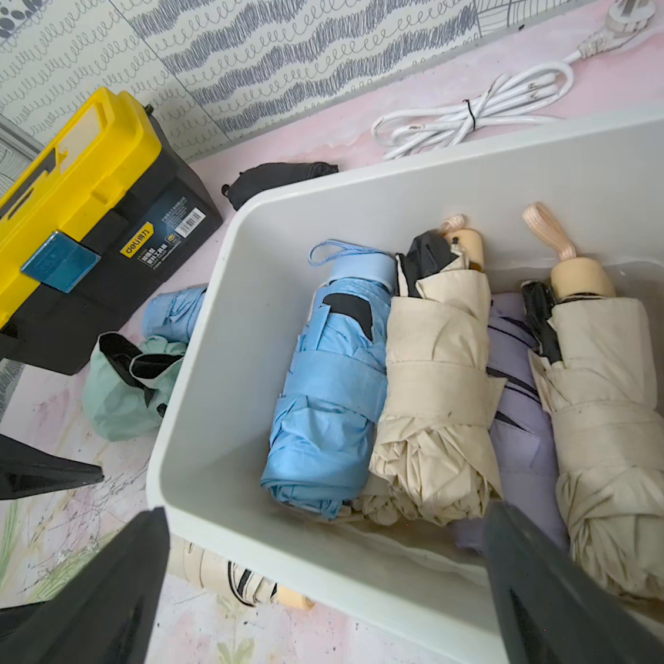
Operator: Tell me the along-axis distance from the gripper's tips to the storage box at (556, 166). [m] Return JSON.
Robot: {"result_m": 0.149}
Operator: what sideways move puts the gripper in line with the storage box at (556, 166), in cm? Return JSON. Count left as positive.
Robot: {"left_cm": -11.8}
